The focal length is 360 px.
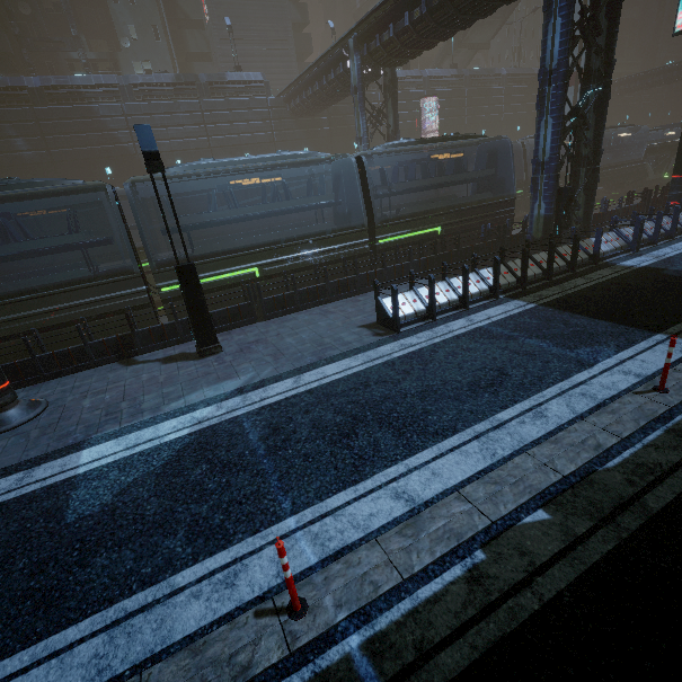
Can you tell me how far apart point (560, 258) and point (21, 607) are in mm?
15141

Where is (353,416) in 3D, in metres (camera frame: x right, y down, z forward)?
(0.21, 1.35, 6.44)

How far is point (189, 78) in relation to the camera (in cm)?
3007

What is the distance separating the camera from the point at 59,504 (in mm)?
5320

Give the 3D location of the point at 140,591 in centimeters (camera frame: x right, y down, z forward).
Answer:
(-222, 276, 396)

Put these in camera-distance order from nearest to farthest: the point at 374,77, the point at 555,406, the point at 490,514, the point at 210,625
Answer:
1. the point at 210,625
2. the point at 490,514
3. the point at 555,406
4. the point at 374,77

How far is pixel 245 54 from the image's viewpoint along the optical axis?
40.0 m

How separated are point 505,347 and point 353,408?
12.7 ft

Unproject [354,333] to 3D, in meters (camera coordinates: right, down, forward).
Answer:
(0.36, -0.22, 9.97)

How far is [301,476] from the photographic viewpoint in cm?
526

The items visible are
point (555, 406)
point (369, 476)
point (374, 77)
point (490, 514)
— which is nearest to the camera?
point (490, 514)

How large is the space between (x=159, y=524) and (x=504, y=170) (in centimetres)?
1938

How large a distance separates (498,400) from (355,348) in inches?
145

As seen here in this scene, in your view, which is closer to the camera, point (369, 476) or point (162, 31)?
point (369, 476)

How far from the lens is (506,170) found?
17.3m

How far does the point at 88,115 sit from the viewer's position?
2726 centimetres

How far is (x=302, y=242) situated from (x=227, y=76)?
28096 millimetres

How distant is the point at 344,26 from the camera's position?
205ft

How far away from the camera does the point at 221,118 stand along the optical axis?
31.4 metres

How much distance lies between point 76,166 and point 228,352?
29.1 metres

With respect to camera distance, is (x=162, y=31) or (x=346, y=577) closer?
(x=346, y=577)

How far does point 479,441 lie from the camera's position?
5475 millimetres

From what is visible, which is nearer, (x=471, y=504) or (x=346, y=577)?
(x=346, y=577)
